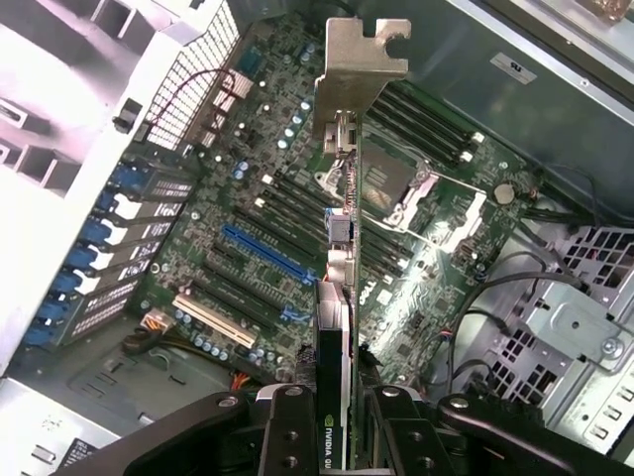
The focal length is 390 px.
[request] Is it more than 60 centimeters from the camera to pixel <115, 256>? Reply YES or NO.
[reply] NO.
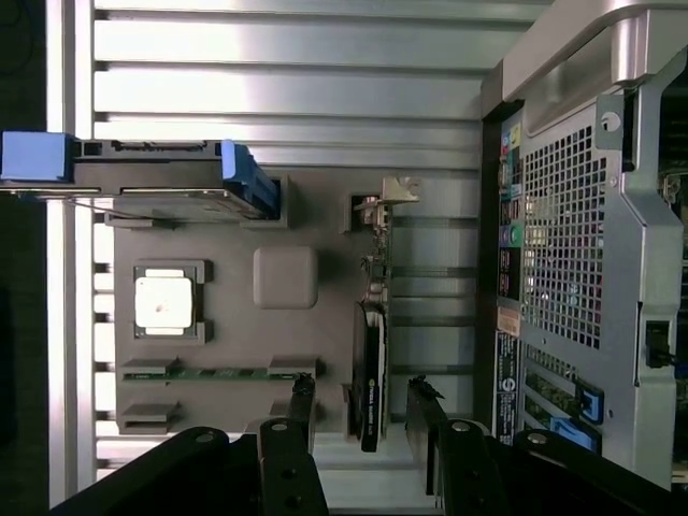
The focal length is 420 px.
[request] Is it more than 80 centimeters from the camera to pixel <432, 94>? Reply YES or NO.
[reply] NO.
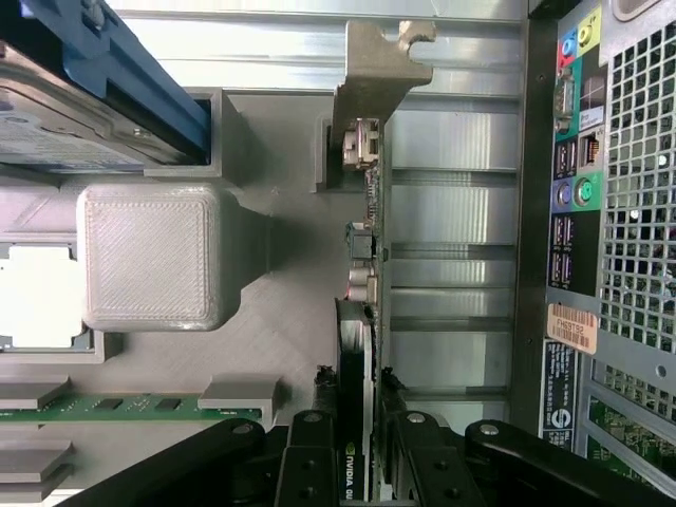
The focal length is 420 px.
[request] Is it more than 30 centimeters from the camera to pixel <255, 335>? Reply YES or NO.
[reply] NO.
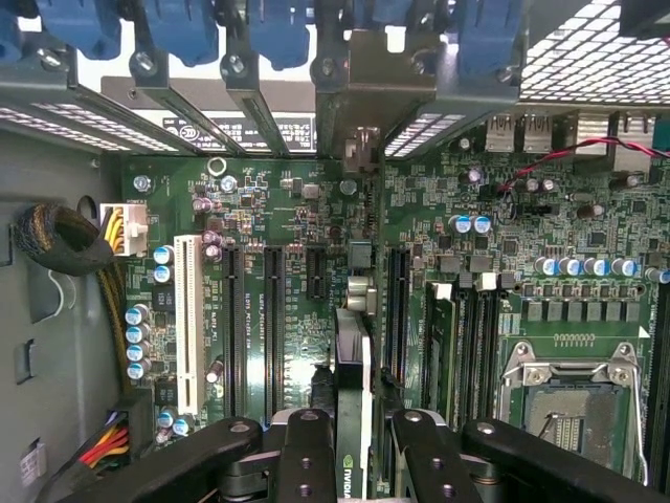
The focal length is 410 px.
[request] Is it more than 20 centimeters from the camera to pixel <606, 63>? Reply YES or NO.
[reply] NO.
